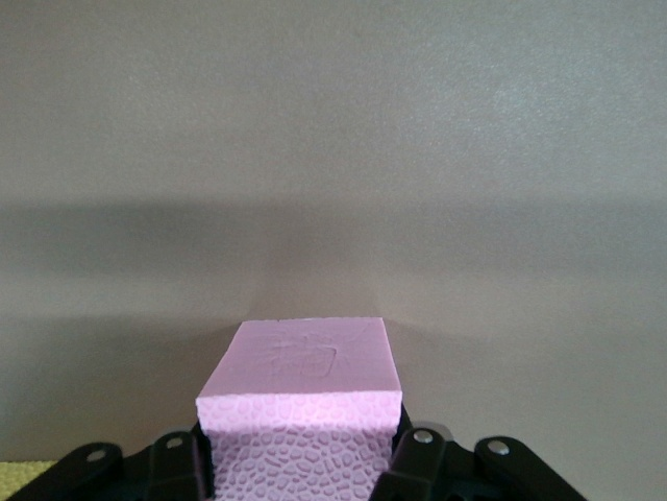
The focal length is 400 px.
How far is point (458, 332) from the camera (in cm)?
17.4
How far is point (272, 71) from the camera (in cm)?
15.1
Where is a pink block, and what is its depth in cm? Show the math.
Pixel: (299, 401)
Endpoints: (197, 409), (399, 409)
Span in the image = 399 − 197 = 202 px
Actual span ≈ 5.8 cm
Distance from the camera = focal length × actual span ÷ span in the image = 400 × 5.8 ÷ 202 = 11.5 cm
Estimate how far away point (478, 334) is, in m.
0.175
